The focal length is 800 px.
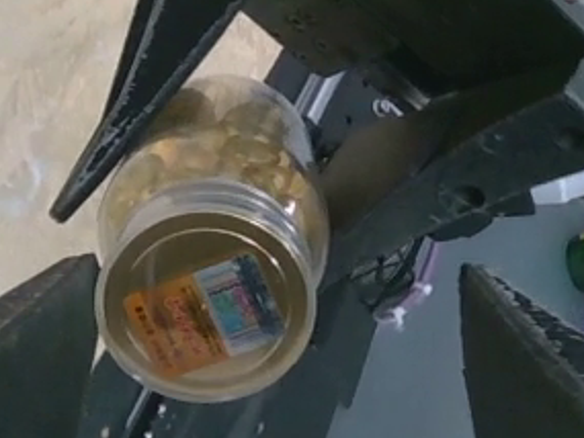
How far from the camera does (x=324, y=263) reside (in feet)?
0.600

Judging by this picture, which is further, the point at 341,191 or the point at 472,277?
the point at 341,191

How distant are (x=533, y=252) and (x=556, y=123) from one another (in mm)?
614

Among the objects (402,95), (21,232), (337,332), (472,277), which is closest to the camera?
(472,277)

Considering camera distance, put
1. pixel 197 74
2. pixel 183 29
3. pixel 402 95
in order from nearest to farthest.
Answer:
1. pixel 183 29
2. pixel 402 95
3. pixel 197 74

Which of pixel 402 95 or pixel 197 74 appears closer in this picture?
pixel 402 95

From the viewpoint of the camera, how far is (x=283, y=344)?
0.151m

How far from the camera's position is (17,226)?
362 millimetres

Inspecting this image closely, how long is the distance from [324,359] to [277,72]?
18.6 centimetres

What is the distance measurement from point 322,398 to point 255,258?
357 mm

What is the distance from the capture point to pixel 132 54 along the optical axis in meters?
0.213

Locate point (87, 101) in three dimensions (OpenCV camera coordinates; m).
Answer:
(-0.103, -0.060, 0.401)

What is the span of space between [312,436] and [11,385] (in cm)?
38.9

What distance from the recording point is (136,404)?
15.66 inches

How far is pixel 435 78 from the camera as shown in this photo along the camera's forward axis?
0.218 metres

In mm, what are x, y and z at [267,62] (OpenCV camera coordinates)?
(-16, -103, 516)

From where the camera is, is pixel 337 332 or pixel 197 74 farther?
pixel 337 332

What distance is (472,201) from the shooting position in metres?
0.187

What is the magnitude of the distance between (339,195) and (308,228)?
0.125ft

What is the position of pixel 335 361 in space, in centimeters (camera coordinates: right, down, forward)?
(2.7, 8.6, 50.0)

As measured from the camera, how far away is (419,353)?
22.55 inches

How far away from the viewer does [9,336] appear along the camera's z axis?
4.04 inches

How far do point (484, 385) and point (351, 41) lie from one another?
118 mm
